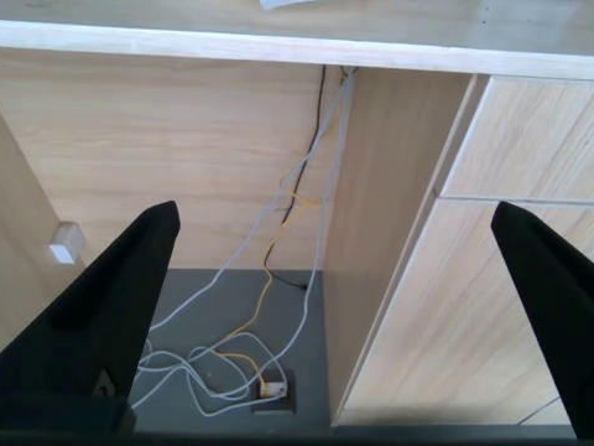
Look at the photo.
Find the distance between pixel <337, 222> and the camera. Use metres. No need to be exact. 1.04 metres
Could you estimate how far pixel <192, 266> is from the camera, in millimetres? 1385 millimetres
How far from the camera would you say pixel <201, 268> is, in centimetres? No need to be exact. 139 centimetres
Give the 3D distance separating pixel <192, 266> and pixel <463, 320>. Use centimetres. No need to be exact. 99 centimetres
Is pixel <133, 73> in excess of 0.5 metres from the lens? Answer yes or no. Yes
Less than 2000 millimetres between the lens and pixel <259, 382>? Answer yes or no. Yes
